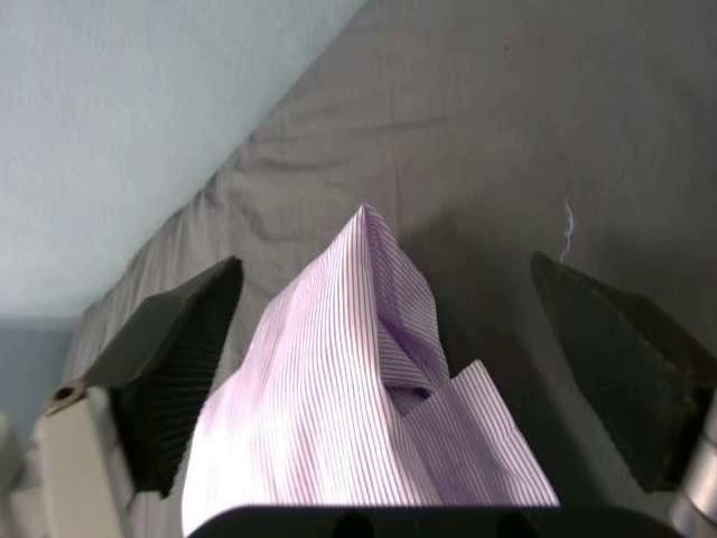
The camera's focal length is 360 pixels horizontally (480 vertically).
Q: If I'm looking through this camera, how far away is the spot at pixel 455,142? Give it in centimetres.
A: about 27.8 cm
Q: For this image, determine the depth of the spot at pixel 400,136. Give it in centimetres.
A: about 32.0 cm
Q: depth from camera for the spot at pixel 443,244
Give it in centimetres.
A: about 26.6 cm
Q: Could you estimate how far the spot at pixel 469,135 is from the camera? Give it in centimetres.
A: about 27.1 cm
